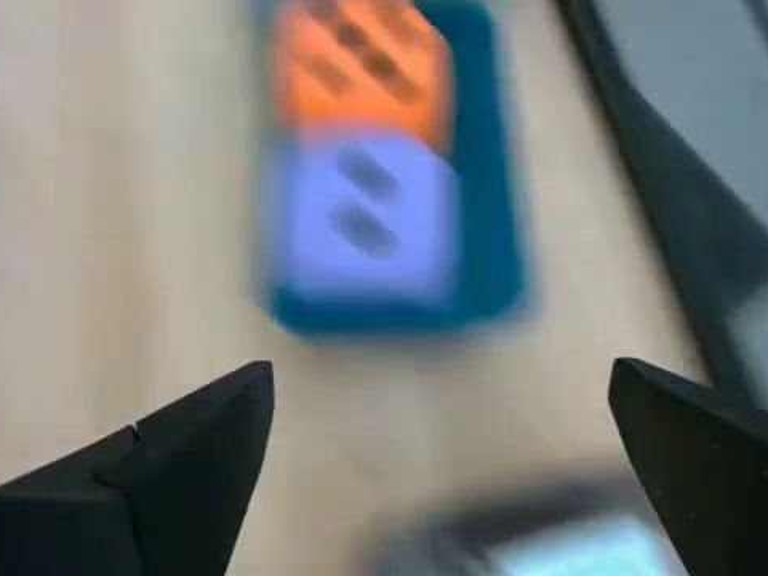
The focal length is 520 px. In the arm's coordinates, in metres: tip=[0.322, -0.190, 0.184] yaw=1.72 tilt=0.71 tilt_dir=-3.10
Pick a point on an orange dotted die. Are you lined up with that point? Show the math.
Orange dotted die: pixel (365, 56)
Where the gripper would land, going straight down: (380, 440)
Offset right in the picture ≈ -0.015 m
Offset up in the picture ≈ 0.175 m
Picture right, in the arm's axes = (cos(yaw), sin(yaw)) = (cos(1.72), sin(1.72)) = (-0.149, 0.989)
Picture up, in the arm's axes = (-sin(yaw), cos(yaw)) = (-0.989, -0.149)
Move = offset right × picture right + offset up × picture up = -0.015 × (-0.149, 0.989) + 0.175 × (-0.989, -0.149) = (-0.171, -0.041) m
Target = tip + move = (0.322, -0.190) + (-0.171, -0.041) = (0.151, -0.231) m
Length of the move = √((-0.171)² + (-0.041)²) = 0.176 m
Lined up (within 0.02 m)? 0.176 ≥ 0.02, so no
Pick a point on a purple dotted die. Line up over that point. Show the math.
Purple dotted die: pixel (365, 226)
Where the gripper would land, going straight down: (380, 440)
Offset right in the picture ≈ -0.014 m
Offset up in the picture ≈ 0.085 m
Picture right, in the arm's axes = (cos(yaw), sin(yaw)) = (cos(1.72), sin(1.72)) = (-0.149, 0.989)
Picture up, in the arm's axes = (-sin(yaw), cos(yaw)) = (-0.989, -0.149)
Move = offset right × picture right + offset up × picture up = -0.014 × (-0.149, 0.989) + 0.085 × (-0.989, -0.149) = (-0.082, -0.027) m
Target = tip + move = (0.322, -0.190) + (-0.082, -0.027) = (0.240, -0.217) m
Length of the move = √((-0.082)² + (-0.027)²) = 0.086 m
Lined up to begin with (within 0.02 m)? 0.086 ≥ 0.02, so no
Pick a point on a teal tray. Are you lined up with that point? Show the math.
Teal tray: pixel (493, 192)
Where the gripper would land, going straight down: (380, 440)
Offset right in the picture ≈ 0.050 m
Offset up in the picture ≈ 0.114 m
Picture right, in the arm's axes = (cos(yaw), sin(yaw)) = (cos(1.72), sin(1.72)) = (-0.149, 0.989)
Picture up, in the arm's axes = (-sin(yaw), cos(yaw)) = (-0.989, -0.149)
Move = offset right × picture right + offset up × picture up = 0.050 × (-0.149, 0.989) + 0.114 × (-0.989, -0.149) = (-0.120, 0.032) m
Target = tip + move = (0.322, -0.190) + (-0.120, 0.032) = (0.202, -0.158) m
Length of the move = √((-0.120)² + 0.032²) = 0.124 m
Lined up (within 0.02 m)? 0.124 ≥ 0.02, so no
